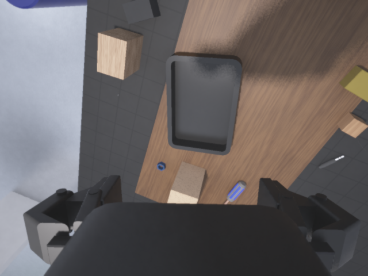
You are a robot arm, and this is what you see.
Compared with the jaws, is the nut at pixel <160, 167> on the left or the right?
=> left
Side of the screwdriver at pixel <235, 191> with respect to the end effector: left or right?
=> right
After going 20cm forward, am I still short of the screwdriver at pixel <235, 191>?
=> yes
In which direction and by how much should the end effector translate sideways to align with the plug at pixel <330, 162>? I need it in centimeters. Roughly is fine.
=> 23cm to the right
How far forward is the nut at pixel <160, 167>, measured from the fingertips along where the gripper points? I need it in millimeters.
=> 327mm
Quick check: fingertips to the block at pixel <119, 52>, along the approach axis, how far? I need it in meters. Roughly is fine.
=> 0.22m
